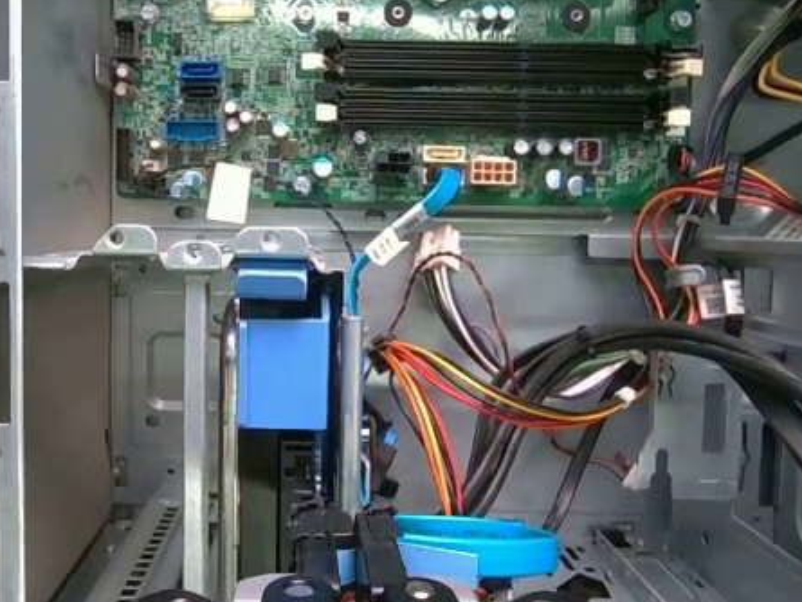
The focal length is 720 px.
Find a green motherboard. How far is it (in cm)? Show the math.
Position in the image: (363, 8)
Edge pixels: (116, 11), (695, 16)
Apparent size = √((695 - 116)² + (16 - 11)²) = 579 px
Physical size ≈ 24.6 cm
Distance = focal length · physical size / apparent size = 720 · 24.6 / 579 = 30.6 cm
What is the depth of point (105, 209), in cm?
30.8
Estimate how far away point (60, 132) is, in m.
0.256
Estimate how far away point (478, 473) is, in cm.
26.1
